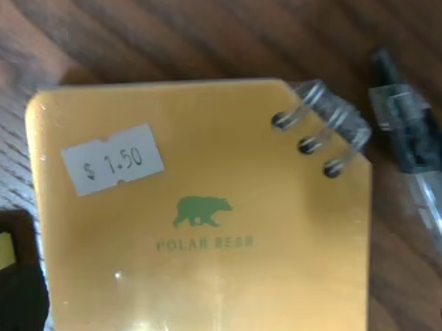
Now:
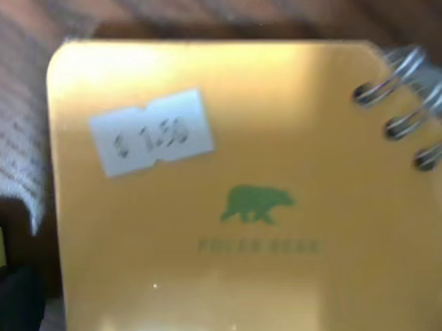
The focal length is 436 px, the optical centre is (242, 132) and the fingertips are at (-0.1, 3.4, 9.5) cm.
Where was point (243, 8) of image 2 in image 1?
[157, 41]
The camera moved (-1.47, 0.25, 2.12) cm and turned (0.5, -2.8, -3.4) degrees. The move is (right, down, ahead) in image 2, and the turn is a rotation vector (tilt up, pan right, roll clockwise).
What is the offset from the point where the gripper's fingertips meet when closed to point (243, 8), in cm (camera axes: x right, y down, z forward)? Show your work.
In image 1: (157, 41)
Lens distortion: small
Without the rotation = (157, 41) rotated by (-0.5, 2.8, 3.4) degrees = (184, 41)
Disparity in x = 184 - 243 = -59 px
Pixels from centre = 184 - 242 = -58 px
Depth = (focal length · move right - pixels from centre · move ahead) / disparity = (436 · (-1.47) - (-58) · 2.12) / (-59) = (-640.92 - (-122.96)) / (-59) = -517.96 / (-59) = 8.8 cm
Right of the camera = (x - centre x) · depth / focal length = (243 - 242) · 8.8 / 436 = 0.0 cm
Down from the camera = (y - centre y) · depth / focal length = (8 - 132) · 8.8 / 436 = -2.5 cm
From the fingertips = (right, down, depth) - fingertips = (0.0, -2.5, 8.8) - (-0.1, 3.4, 9.5) = (0.1, -5.9, -0.7) cm
If I closed now, would that point be between the fingertips? no
